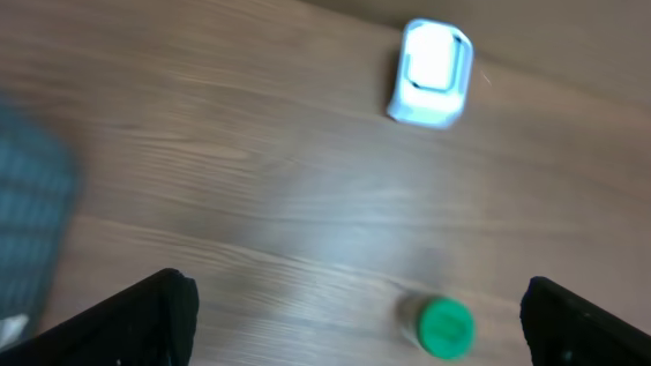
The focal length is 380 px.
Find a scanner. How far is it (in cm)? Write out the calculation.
Position in the image: (429, 75)
Endpoints: (421, 124), (444, 23)
Apparent span = √((444 − 421)² + (124 − 23)²) = 104 px
True span ≈ 14.3 cm
Distance from the camera = focal length × true span ÷ apparent span = 380 × 14.3 ÷ 104 = 52.2 cm
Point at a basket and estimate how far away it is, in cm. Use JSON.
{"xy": [17, 222], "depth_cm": 33.0}
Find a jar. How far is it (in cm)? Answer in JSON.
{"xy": [447, 328], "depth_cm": 42.3}
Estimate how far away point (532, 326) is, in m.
0.091
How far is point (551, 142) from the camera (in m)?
0.614
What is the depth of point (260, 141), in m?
0.514
